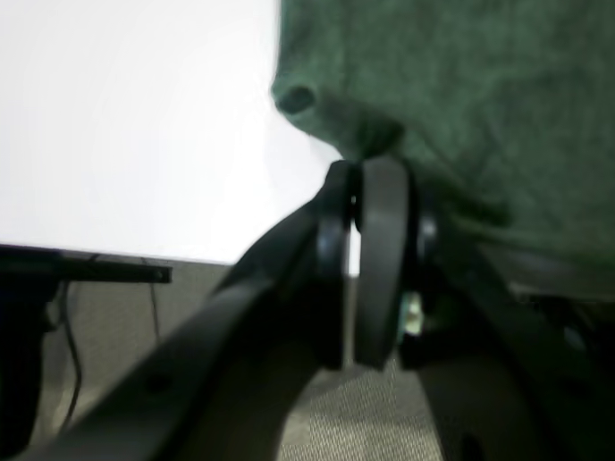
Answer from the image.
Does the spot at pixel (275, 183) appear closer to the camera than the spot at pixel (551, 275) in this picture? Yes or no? No.
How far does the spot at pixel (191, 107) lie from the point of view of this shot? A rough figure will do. 16 centimeters.
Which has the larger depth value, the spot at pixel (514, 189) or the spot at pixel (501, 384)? The spot at pixel (514, 189).
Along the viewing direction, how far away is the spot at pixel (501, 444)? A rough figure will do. 6 centimeters.
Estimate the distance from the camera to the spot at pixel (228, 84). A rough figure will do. 16 centimeters.
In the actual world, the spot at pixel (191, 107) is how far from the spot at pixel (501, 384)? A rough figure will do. 13 centimeters.
